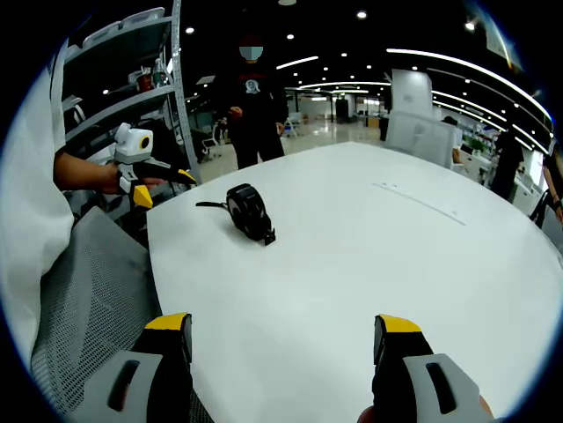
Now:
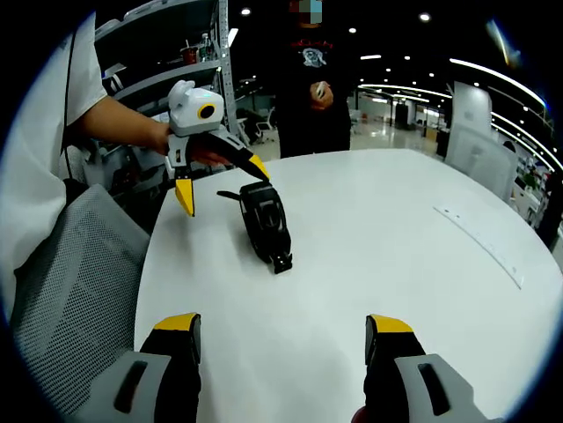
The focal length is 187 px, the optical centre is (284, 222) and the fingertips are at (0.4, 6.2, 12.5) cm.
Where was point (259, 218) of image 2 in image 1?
[247, 206]
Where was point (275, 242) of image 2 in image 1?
[260, 224]
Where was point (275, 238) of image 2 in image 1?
[260, 221]
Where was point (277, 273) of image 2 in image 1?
[267, 244]
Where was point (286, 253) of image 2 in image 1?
[269, 229]
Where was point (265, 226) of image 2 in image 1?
[253, 211]
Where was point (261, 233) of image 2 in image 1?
[250, 217]
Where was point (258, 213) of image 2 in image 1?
[246, 204]
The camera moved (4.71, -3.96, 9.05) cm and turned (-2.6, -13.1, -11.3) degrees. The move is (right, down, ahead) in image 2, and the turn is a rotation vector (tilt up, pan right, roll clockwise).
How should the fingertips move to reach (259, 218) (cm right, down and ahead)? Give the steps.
Match in image 1: (247, 206)
Lens distortion: small
With the camera's turn undone = (247, 206) rotated by (2.6, 13.1, 11.3) degrees = (295, 195)
Shift in x = 295 - 259 = 36 px
Pixels from centre = 295 - 284 = 11 px
Depth = (focal length * move right - pixels from centre * move ahead) / shift = (187 * 4.71 - 11 * 9.05) / 36 = (880.77 - 99.55) / 36 = 781.22 / 36 = 21.7 cm
Right of the camera: about -3.0 cm
Down from the camera: about -0.6 cm
Offset = (right, down, depth) - fingertips = (-3.0, -0.6, 21.7) - (0.4, 6.2, 12.5) = (-3.4, -6.8, 9.2) cm
Between the fingers? no
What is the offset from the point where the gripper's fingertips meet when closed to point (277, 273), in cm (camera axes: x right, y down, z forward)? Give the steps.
Match in image 1: (267, 244)
Lens distortion: small
With the camera's turn undone = (267, 244) rotated by (2.6, 13.1, 11.3) degrees = (307, 236)
Shift in y = 236 - 273 = -37 px
Pixels from centre = 236 - 222 = 14 px
Depth = (focal length * move down - pixels from centre * move ahead) / shift = (187 * (-3.96) - 14 * 9.05) / (-37) = (-740.52 - 126.7) / (-37) = -867.22 / (-37) = 23.4 cm
Right of the camera: about -0.9 cm
Down from the camera: about 6.6 cm
Offset = (right, down, depth) - fingertips = (-0.9, 6.6, 23.4) - (0.4, 6.2, 12.5) = (-1.3, 0.4, 10.9) cm
Between the fingers? no
